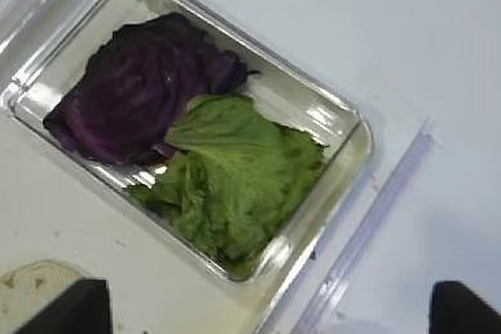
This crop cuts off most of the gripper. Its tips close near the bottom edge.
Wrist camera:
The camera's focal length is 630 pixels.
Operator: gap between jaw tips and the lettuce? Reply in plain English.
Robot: Measured at the fingertips, my distance to the lettuce is 0.28 m.
